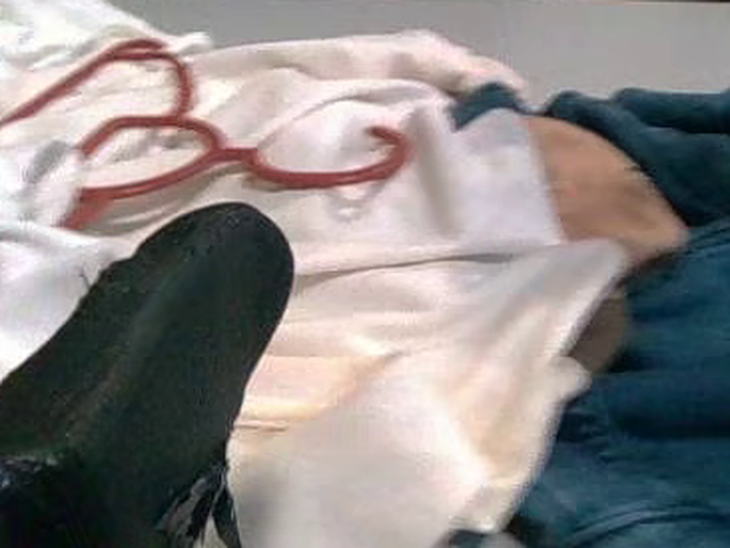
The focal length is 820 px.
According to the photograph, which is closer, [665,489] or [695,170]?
[665,489]

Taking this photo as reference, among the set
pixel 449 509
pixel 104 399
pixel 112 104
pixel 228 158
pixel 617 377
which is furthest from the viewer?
pixel 112 104

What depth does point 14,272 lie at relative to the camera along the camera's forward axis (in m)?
0.24

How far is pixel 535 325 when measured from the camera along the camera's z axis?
0.24 meters

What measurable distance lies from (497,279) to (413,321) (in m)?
0.03

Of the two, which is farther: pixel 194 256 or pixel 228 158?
pixel 228 158

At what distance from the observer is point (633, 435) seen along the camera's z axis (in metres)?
0.24

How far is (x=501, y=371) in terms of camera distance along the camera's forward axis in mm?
233

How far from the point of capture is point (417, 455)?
0.21 meters

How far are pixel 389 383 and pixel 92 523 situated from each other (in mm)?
167

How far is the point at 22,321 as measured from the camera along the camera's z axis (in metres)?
0.22

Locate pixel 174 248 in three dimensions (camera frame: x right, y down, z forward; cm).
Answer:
(-1.9, -0.3, 8.6)

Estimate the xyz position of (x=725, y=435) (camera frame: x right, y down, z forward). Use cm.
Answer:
(10.9, 4.9, 24.0)

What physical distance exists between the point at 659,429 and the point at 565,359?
3.6 cm

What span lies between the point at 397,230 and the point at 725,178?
18.7 centimetres

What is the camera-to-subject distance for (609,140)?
1.240 feet

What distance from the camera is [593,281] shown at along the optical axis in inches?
9.89
